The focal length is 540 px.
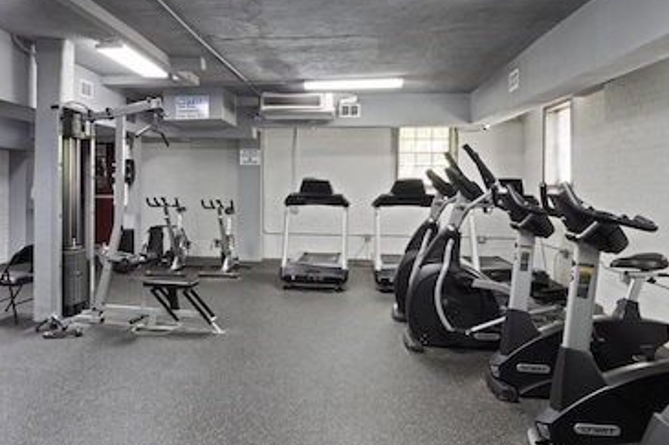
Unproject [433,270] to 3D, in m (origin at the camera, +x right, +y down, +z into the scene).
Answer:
(0.82, 0.39, 4.74)

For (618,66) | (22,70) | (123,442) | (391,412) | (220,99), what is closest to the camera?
(123,442)

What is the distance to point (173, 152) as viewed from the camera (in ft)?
31.7

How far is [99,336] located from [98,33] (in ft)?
8.92

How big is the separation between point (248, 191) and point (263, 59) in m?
3.82

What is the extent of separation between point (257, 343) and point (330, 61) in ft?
10.6

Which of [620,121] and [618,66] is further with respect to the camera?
[620,121]

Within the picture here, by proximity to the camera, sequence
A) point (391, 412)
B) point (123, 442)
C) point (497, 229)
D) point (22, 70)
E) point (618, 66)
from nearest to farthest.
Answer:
point (123, 442) < point (391, 412) < point (618, 66) < point (22, 70) < point (497, 229)

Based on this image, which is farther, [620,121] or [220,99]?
[220,99]

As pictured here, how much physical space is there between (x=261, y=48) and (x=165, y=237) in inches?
186

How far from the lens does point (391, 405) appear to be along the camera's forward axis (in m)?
3.45

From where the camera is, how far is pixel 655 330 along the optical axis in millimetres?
3619

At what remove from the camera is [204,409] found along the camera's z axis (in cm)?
323

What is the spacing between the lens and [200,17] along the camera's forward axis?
4.37 meters

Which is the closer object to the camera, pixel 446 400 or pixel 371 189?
pixel 446 400

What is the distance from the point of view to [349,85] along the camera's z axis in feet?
24.0

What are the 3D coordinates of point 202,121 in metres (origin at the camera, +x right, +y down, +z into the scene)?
(-1.89, -1.43, 7.40)

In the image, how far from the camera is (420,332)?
4702mm

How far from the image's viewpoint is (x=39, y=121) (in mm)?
4879

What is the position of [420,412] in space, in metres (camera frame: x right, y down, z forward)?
(0.49, 1.13, 3.37)

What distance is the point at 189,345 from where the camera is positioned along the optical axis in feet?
14.8

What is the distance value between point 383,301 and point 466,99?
347 centimetres

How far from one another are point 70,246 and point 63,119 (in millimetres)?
1224
